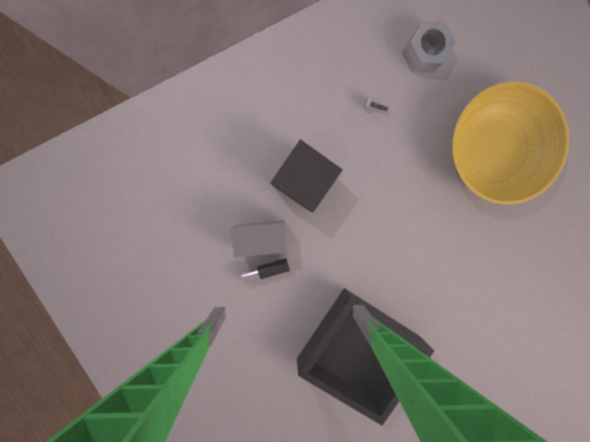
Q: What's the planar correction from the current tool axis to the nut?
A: right: 14.9 centimeters and up: 22.8 centimeters
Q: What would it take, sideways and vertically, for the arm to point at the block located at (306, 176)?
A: right: 1.6 centimeters and up: 8.8 centimeters
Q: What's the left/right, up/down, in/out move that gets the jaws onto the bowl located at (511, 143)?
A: right: 23.8 centimeters, up: 12.8 centimeters and forward: 13.1 centimeters
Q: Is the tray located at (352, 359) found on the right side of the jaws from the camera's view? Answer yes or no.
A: yes
